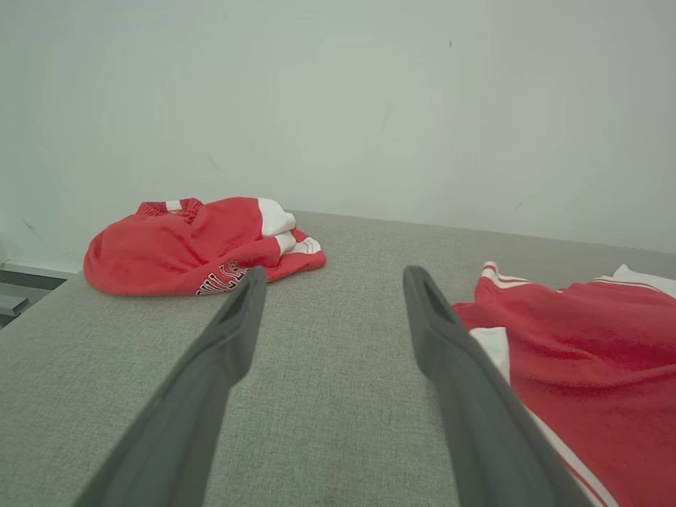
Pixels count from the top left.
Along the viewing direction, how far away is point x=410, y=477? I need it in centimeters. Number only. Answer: 18.6
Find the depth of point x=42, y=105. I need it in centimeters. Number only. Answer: 63.2
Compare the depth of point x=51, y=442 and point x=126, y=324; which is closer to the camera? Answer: point x=51, y=442
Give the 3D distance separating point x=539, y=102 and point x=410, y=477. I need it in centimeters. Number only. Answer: 60.9
